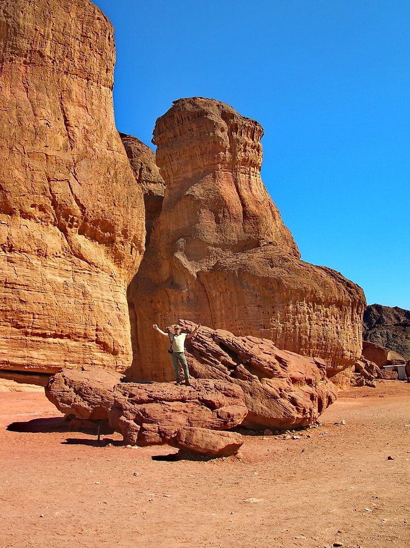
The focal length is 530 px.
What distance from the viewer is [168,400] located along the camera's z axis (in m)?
7.52

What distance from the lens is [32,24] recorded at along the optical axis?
11797 millimetres

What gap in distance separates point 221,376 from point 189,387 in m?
1.45

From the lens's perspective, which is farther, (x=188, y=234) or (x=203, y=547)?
(x=188, y=234)

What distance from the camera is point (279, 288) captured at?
60.6 ft

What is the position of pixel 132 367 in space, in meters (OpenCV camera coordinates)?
(-3.07, 3.97, 22.39)

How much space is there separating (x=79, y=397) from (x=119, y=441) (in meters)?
1.07

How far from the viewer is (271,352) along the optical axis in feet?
35.0

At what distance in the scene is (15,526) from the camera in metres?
4.04

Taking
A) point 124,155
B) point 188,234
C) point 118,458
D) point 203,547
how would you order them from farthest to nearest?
point 188,234
point 124,155
point 118,458
point 203,547

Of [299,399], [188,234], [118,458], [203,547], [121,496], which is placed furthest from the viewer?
[188,234]

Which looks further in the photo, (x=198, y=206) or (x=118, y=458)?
(x=198, y=206)

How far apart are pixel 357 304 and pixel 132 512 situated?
57.0 ft

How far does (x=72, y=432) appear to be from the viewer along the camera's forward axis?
830 centimetres

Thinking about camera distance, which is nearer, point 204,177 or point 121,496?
point 121,496

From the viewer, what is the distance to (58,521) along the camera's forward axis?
166 inches

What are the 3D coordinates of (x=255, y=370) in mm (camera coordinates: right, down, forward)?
(929, 1782, 9820)

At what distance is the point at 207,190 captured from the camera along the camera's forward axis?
22.1 m

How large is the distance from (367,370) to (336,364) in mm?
8775

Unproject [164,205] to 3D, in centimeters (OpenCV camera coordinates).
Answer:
(-180, -308, 2372)

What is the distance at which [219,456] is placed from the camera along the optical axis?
7.00 meters

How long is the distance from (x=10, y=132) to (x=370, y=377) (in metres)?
20.1

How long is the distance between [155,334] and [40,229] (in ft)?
37.9
